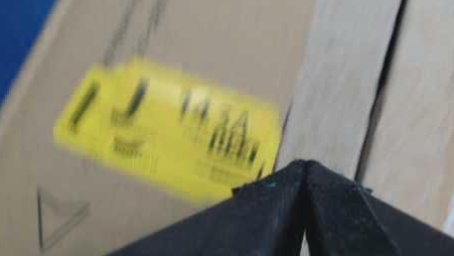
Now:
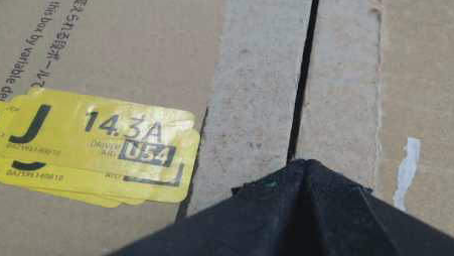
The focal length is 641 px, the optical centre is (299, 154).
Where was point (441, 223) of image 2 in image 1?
out of view
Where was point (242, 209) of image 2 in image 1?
on the gripper
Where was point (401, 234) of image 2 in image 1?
on the gripper
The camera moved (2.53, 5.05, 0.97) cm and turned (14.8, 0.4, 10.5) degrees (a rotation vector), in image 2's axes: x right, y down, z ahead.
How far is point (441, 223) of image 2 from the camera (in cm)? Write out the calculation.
In image 1: out of view, so can't triangulate
Depth by eye ≈ 17.7 cm
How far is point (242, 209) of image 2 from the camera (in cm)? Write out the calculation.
In image 1: it moves with the camera, so can't triangulate
Depth by eye ≈ 10.8 cm
